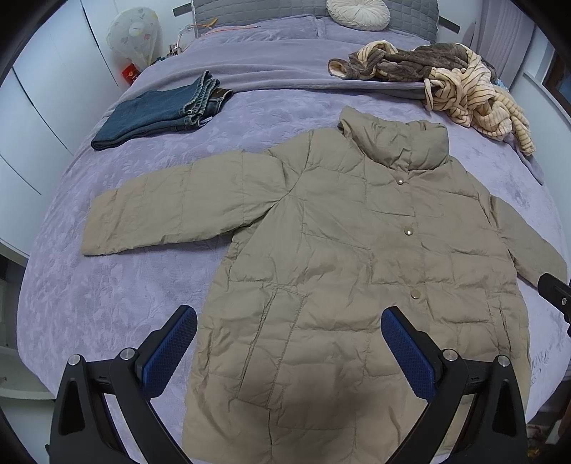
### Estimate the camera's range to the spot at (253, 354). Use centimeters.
23.5 cm

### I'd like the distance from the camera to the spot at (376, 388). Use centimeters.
21.0 cm

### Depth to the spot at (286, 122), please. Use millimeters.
420 mm

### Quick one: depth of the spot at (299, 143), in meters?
0.356 m

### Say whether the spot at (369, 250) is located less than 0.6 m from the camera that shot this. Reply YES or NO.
YES

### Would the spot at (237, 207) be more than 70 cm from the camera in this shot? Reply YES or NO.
NO

